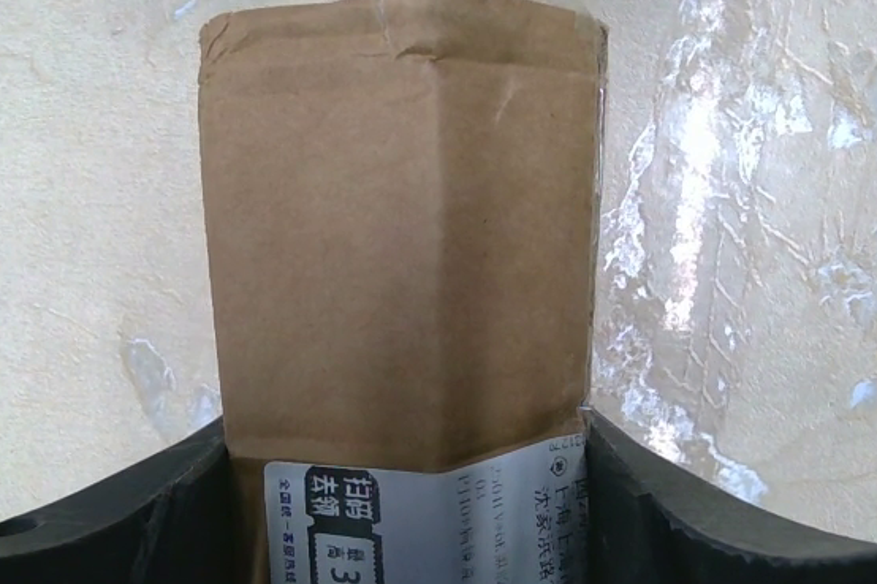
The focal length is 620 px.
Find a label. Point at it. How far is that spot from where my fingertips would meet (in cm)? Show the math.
Where the fingertips would meet: pixel (424, 407), depth ≈ 14.8 cm
Label: pixel (410, 576), depth ≈ 9.4 cm
Ahead = object depth - fingertip depth = 9.4 - 14.8 = -5.4 cm
Right of the fingertips ≈ 0.1 cm
Down from the fingertips ≈ 1.7 cm
Distance = √(ahead² + right² + down²) = √((-5.4)² + 0.1² + 1.7²) = 5.7 cm
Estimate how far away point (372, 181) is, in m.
0.09
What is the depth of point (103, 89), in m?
0.19
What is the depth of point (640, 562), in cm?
8.4
